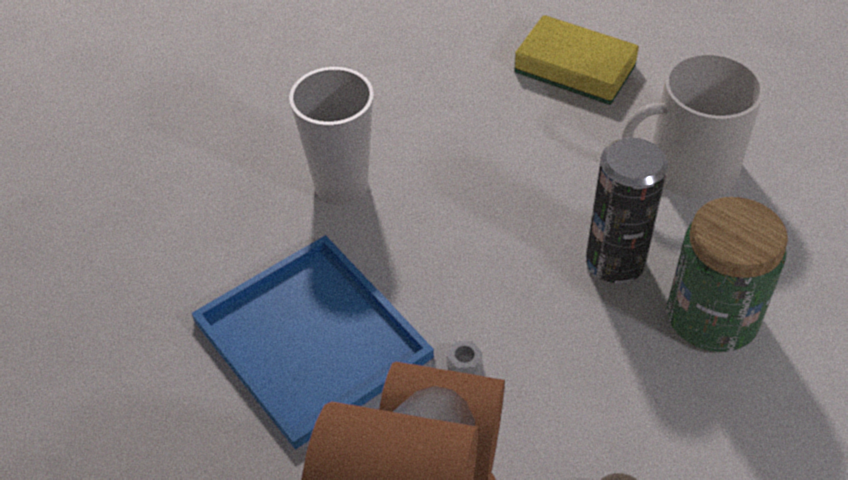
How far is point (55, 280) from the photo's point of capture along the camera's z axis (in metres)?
0.960

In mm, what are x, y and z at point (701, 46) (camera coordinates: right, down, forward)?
(293, -204, 1145)

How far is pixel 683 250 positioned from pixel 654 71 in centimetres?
32.5

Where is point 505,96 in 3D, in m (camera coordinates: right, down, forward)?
(0.083, -0.146, 1.101)

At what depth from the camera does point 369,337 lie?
91.2 cm

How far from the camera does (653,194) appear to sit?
2.816 ft

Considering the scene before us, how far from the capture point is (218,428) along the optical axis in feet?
2.828

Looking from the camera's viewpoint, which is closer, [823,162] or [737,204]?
[737,204]

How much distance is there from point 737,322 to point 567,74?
34.0cm

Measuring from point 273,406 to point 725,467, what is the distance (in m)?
0.354

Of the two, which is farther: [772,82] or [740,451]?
[772,82]

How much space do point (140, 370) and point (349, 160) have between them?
0.253 m

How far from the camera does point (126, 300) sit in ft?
3.099

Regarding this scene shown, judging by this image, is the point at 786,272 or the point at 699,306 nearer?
the point at 699,306

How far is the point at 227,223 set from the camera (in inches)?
39.34

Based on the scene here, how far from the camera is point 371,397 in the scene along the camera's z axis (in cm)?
87.5

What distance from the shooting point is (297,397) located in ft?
2.872
